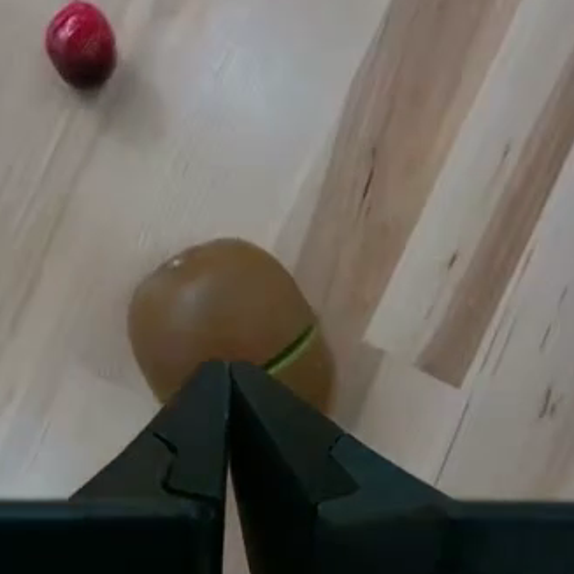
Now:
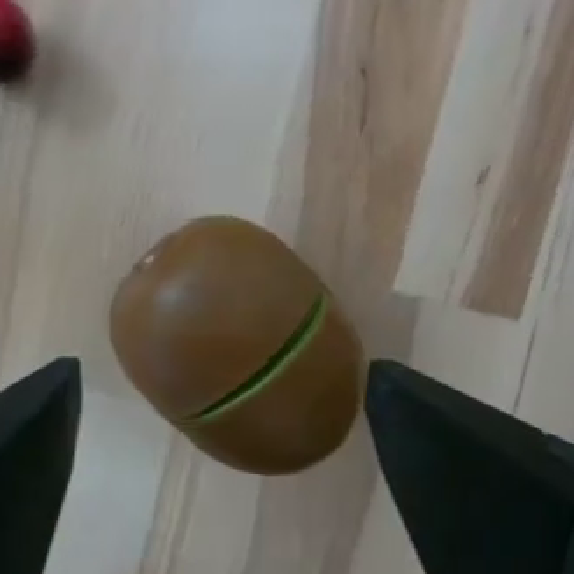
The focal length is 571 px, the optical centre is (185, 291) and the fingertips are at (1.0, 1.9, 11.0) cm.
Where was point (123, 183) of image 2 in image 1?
[157, 200]
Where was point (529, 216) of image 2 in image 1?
[483, 302]
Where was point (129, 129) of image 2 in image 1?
[172, 154]
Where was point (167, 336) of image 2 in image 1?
[180, 330]
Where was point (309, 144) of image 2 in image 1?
[319, 200]
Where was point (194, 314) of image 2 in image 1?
[205, 316]
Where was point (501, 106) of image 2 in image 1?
[476, 205]
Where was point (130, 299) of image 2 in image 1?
[155, 291]
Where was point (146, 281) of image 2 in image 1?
[170, 280]
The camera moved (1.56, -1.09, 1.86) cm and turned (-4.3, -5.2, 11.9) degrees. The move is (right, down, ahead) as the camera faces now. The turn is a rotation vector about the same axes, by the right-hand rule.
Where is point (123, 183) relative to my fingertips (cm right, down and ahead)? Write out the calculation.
In image 1: (157, 200)
Lens distortion: small
With the camera's turn undone = (157, 200) rotated by (4.3, 5.2, -11.9) degrees = (186, 158)
Disparity in x = 186 - 123 = 63 px
Pixels from centre = 186 - 185 = 1 px
Depth = (focal length × move right - pixels from centre × move ahead) / disparity = (571 × 1.56 - 1 × 1.86) / 63 = (890.76 - 1.86) / 63 = 888.9 / 63 = 14.1 cm
Right of the camera = (x - centre x) × depth / focal length = (123 - 185) × 14.1 / 571 = -1.5 cm
Down from the camera = (y - centre y) × depth / focal length = (183 - 291) × 14.1 / 571 = -2.7 cm
From the fingertips = (right, down, depth) - fingertips = (-1.5, -2.7, 14.1) - (1.0, 1.9, 11.0) = (-2.5, -4.6, 3.1) cm
Is that point where the fingertips would close? no
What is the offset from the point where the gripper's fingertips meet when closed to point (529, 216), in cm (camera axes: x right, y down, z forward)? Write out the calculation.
In image 1: (483, 302)
Lens distortion: small
With the camera's turn undone = (483, 302) rotated by (4.3, 5.2, -11.9) degrees = (545, 188)
Disparity in y = 188 - 216 = -28 px
Pixels from centre = 188 - 291 = -103 px
Depth = (focal length × move down - pixels from centre × move ahead) / disparity = (571 × (-1.09) - (-103) × 1.86) / (-28) = (-622.39 - (-191.58)) / (-28) = -430.81 / (-28) = 15.4 cm
Right of the camera = (x - centre x) × depth / focal length = (529 - 185) × 15.4 / 571 = 9.3 cm
Down from the camera = (y - centre y) × depth / focal length = (216 - 291) × 15.4 / 571 = -2.0 cm
From the fingertips = (right, down, depth) - fingertips = (9.3, -2.0, 15.4) - (1.0, 1.9, 11.0) = (8.3, -3.9, 4.4) cm
Is that point where the fingertips would close? no
